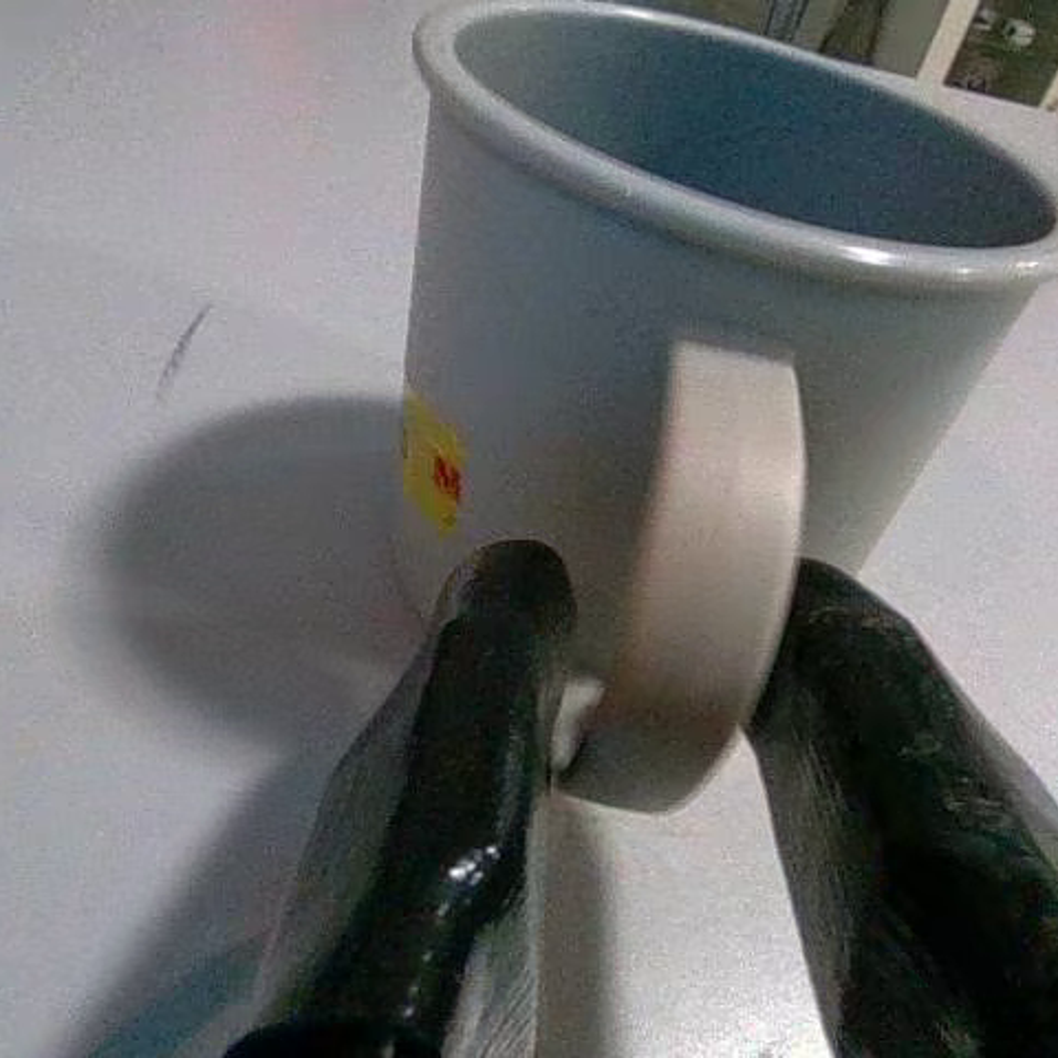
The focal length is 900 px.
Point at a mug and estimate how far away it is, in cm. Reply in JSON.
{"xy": [724, 276], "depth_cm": 8.8}
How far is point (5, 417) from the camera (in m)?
0.157
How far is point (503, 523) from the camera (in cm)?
12.1
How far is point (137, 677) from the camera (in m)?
0.123
